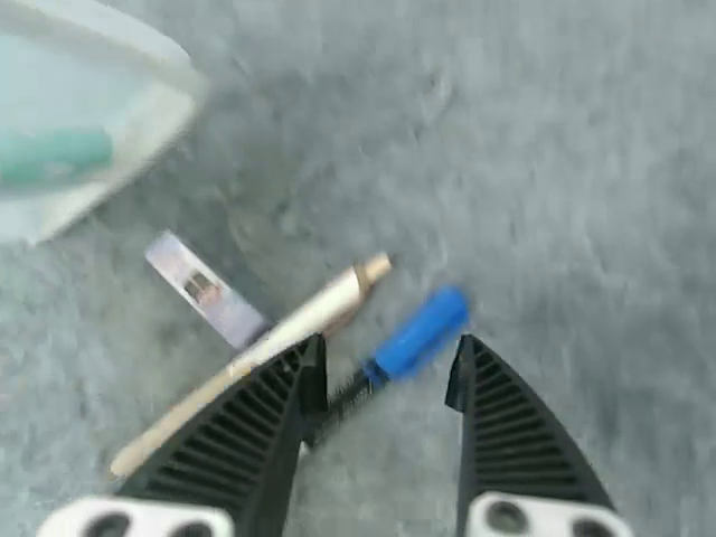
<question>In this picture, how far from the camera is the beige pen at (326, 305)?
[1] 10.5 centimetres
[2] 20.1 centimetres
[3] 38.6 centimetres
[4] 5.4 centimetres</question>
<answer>[2] 20.1 centimetres</answer>
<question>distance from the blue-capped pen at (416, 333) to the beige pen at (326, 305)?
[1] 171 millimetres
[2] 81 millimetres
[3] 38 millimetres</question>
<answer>[3] 38 millimetres</answer>
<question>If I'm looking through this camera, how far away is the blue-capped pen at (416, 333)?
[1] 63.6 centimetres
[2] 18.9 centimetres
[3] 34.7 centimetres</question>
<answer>[2] 18.9 centimetres</answer>
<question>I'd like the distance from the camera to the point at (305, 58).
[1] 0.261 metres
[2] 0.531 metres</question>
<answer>[1] 0.261 metres</answer>
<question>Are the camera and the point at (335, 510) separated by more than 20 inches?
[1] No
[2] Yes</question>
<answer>[1] No</answer>
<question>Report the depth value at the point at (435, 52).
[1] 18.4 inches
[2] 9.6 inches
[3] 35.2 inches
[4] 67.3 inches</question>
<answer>[2] 9.6 inches</answer>
